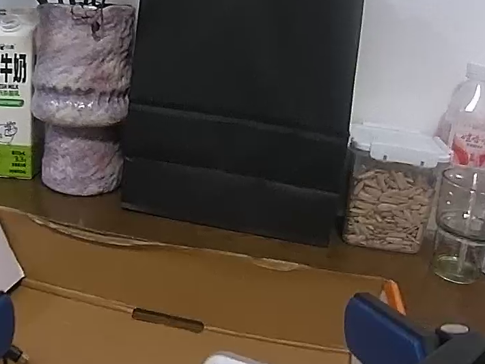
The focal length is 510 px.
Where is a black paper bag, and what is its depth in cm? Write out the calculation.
Pixel: (246, 35)
Opposite edges: (133, 71), (351, 97)
Size in pixels = √((351 - 133)² + (97 - 71)²) = 220 px
Real size ≈ 24.6 cm
Depth = focal length × real size / size in pixels = 510 × 24.6 / 220 = 57.0 cm
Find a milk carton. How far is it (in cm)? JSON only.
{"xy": [11, 134], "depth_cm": 67.1}
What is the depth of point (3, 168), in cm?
68.6
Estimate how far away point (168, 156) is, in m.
0.593
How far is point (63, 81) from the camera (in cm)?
59.0
